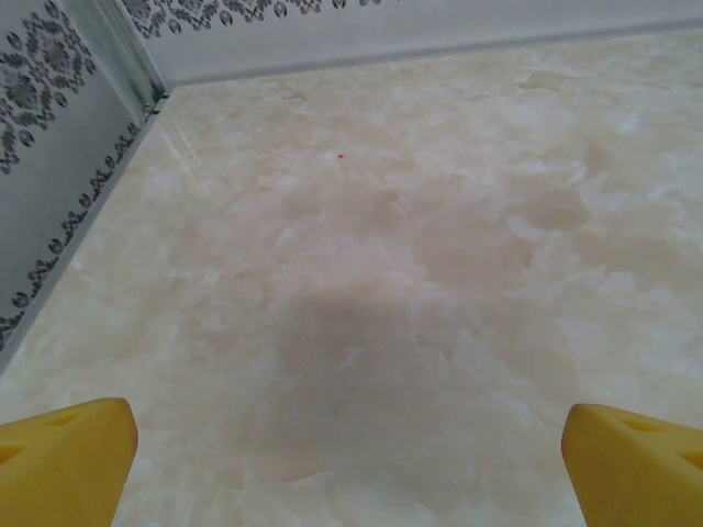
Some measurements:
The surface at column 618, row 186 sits 27.5cm from the camera.
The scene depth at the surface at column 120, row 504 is 21.5cm.
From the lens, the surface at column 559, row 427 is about 19.8cm away.
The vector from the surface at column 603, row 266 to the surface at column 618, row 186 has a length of 6.7cm.
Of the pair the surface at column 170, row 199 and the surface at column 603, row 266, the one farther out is the surface at column 170, row 199.
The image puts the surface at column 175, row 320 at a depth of 27.8cm.
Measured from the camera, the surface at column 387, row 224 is 29.2cm away.
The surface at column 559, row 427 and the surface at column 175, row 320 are 22.7cm apart.
